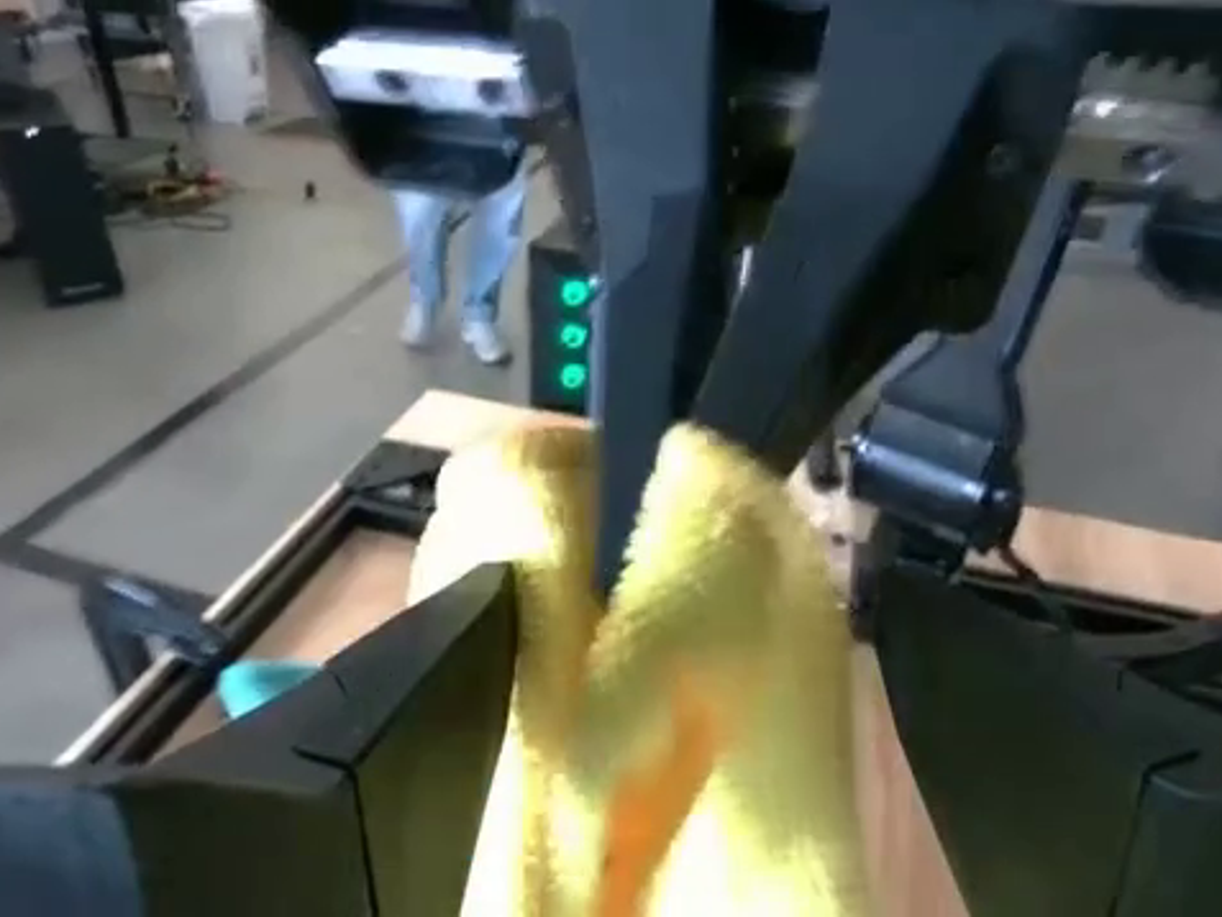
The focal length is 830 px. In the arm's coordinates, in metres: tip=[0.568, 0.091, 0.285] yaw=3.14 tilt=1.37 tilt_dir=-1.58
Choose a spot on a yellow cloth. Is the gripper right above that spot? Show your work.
Yellow cloth: at (672, 777)
Going straight down, the gripper lands at: (707, 607)
Error right in the image ≈ -0.005 m
Error up in the image ≈ -0.021 m
Image right, in the arm's axes = (cos(yaw), sin(yaw)) = (cos(3.14), sin(3.14)) = (-1.000, 0.002)
Image up, in the arm's axes = (-sin(yaw), cos(yaw)) = (-0.002, -1.000)
Move = error right · image right + error up · image up = -0.005 · (-1.000, 0.002) + (-0.021) · (-0.002, -1.000) = (0.005, 0.021) m
Goal = tip + move = (0.568, 0.091) + (0.005, 0.021) = (0.573, 0.112) m
Distance to move = √(0.005² + 0.021²) = 0.022 m
Lined up (within 0.02 m)? 0.022 ≥ 0.02, so no
